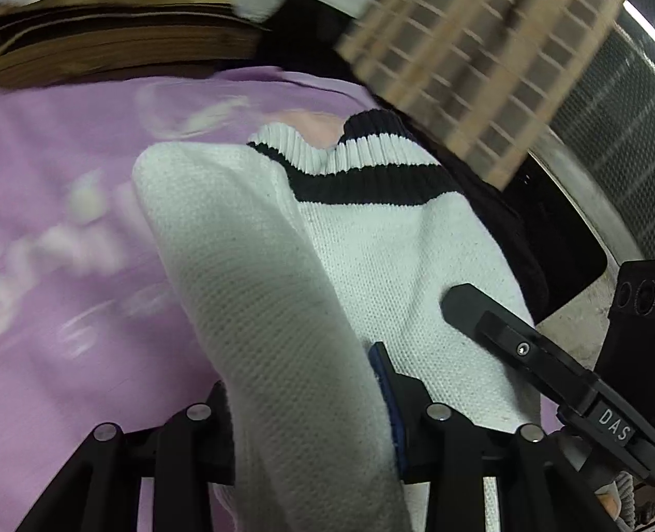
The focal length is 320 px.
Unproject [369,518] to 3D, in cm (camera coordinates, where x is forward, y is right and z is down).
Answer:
(6.0, 1.1, 6.2)

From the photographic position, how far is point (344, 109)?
38.8 centimetres

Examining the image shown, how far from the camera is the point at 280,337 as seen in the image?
0.083 meters

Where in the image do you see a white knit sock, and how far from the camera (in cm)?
(280, 297), 8.9 cm

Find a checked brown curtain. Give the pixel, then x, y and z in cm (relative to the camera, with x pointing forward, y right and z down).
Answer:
(477, 38), at (32.6, 21.2, -32.0)

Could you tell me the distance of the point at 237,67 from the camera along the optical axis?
1.872ft

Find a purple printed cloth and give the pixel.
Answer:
[37,245]

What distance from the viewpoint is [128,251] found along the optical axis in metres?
0.192

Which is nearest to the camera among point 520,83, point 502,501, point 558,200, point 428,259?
point 502,501

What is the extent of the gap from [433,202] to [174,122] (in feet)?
0.761

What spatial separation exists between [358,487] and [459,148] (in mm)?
472

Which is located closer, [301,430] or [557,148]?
[301,430]

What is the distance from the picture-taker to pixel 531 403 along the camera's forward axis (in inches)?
4.59

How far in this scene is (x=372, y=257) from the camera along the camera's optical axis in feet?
0.488

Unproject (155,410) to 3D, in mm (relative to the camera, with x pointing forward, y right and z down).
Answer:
(153, -100, 84)

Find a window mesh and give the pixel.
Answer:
(632,116)

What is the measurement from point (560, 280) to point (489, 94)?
0.385 m

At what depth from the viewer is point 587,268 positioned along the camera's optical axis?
462 millimetres

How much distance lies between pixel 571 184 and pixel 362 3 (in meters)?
0.549

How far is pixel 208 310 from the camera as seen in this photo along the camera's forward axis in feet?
0.278

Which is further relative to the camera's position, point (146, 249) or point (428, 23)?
point (428, 23)
